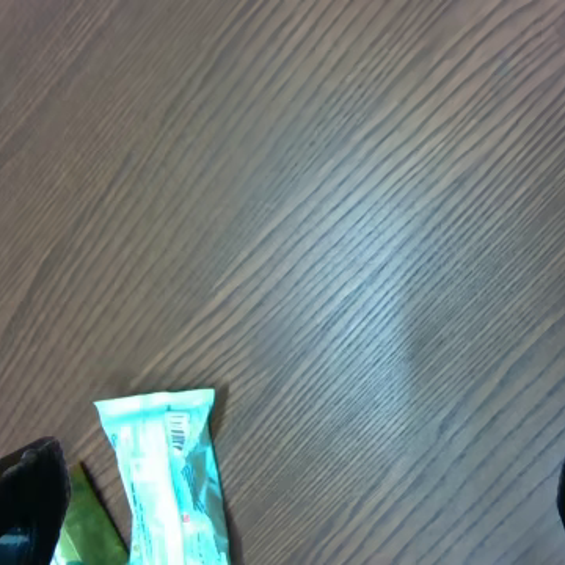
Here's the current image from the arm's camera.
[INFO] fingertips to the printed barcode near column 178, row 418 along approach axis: 19 cm.
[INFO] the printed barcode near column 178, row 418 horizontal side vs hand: Left.
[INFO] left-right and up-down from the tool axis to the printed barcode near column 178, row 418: Left by 9 cm, then down by 15 cm.
